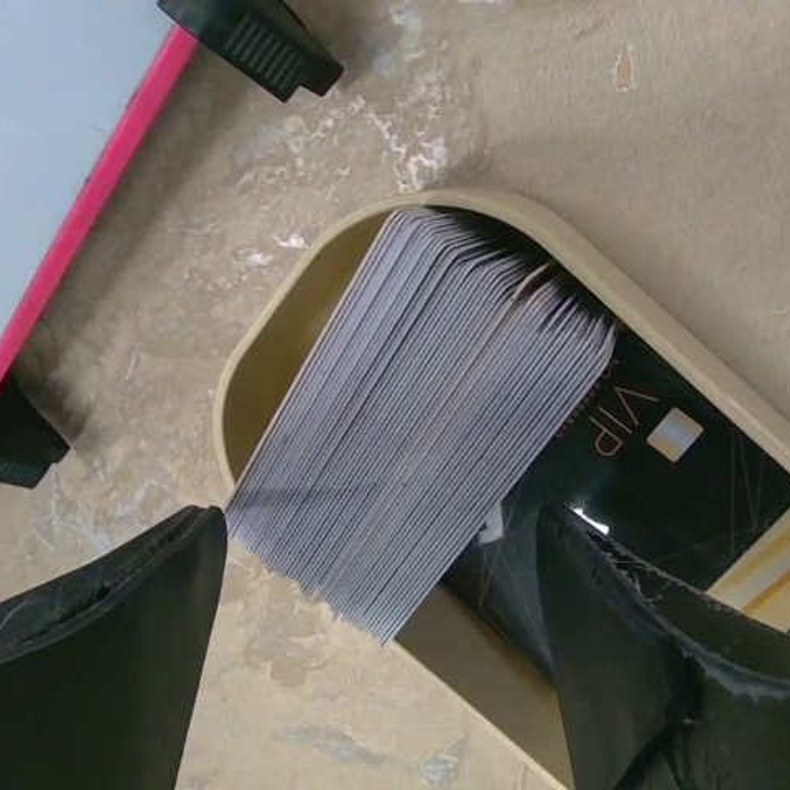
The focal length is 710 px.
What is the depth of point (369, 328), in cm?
13.4
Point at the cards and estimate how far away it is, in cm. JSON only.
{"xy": [433, 413], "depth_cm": 13.5}
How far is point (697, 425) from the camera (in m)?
0.164
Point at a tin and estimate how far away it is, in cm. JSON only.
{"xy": [761, 428], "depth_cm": 13.8}
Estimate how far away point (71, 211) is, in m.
0.171
